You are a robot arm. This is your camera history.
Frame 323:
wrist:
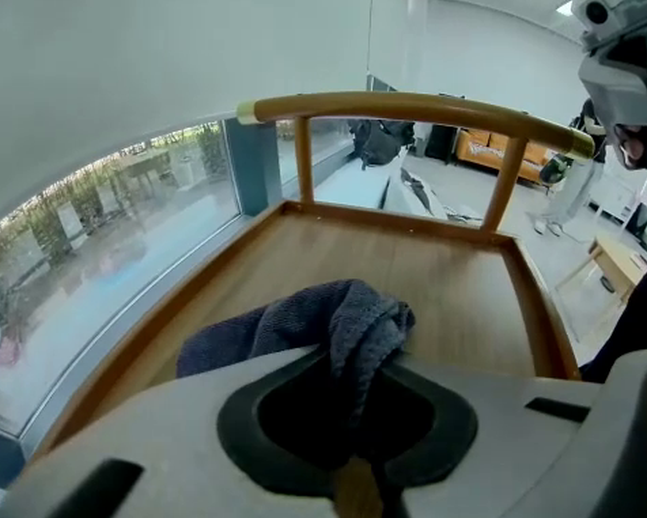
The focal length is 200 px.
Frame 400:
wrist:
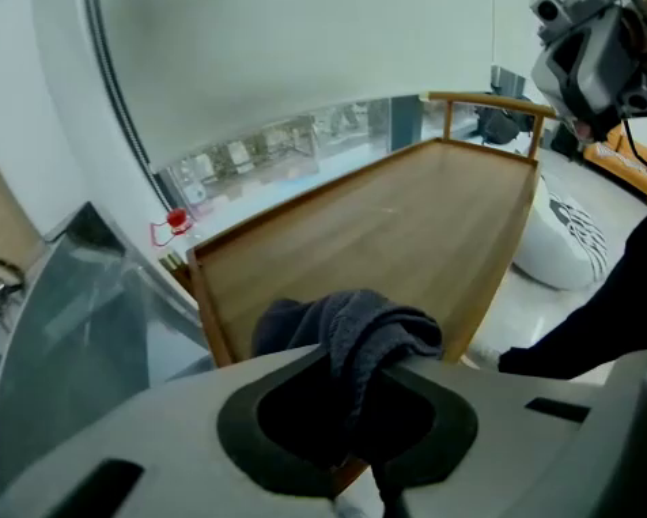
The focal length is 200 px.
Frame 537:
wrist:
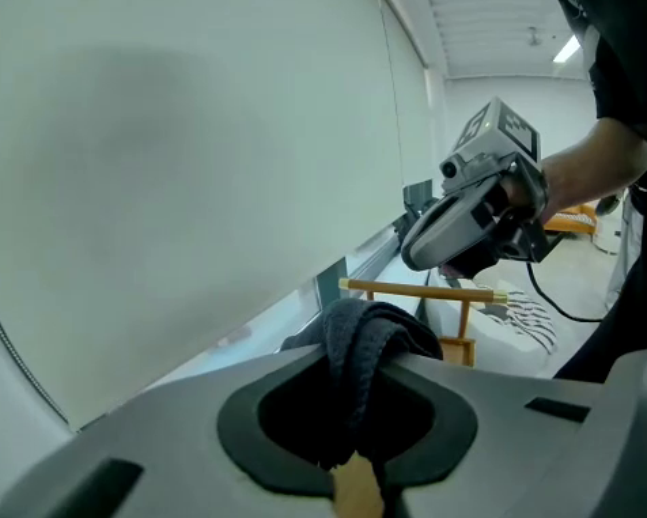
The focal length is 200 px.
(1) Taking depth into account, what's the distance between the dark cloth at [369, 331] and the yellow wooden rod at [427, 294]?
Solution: 400 mm.
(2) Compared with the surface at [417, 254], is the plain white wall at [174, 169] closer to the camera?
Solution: No.
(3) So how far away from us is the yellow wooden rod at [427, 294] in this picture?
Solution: 427 mm.
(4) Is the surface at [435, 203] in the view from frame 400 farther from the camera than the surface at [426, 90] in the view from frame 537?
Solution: No.
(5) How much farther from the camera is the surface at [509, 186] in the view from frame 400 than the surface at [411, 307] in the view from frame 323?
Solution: 126 mm.
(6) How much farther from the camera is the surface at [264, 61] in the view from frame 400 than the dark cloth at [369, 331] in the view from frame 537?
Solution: 221 mm.
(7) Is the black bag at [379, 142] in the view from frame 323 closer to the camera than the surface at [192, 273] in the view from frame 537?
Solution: No.
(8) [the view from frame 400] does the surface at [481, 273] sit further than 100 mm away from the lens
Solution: Yes.
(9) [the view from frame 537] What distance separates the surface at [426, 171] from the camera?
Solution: 1959 mm.
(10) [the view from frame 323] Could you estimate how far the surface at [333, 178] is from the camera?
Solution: 1028 mm.
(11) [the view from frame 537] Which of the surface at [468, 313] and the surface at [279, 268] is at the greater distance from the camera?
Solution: The surface at [279, 268].
